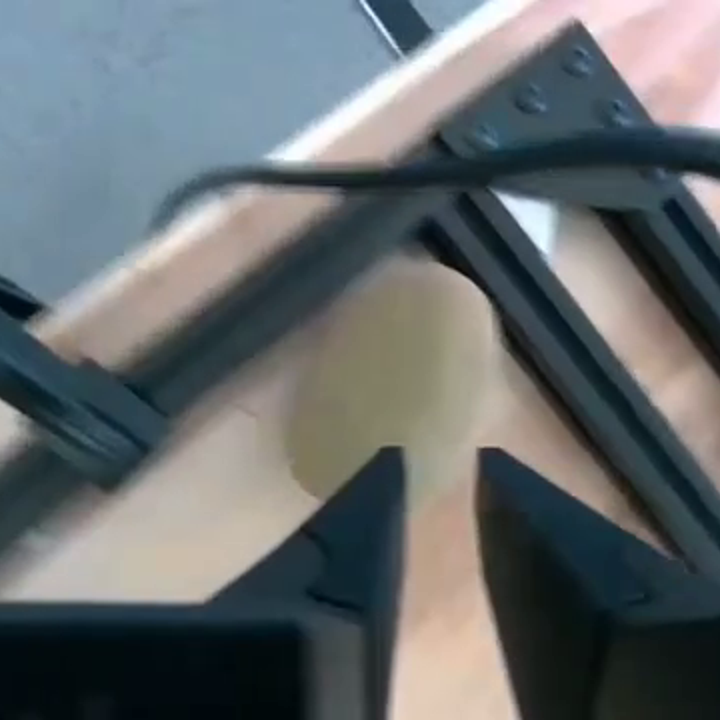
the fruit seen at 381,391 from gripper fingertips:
0.072 meters
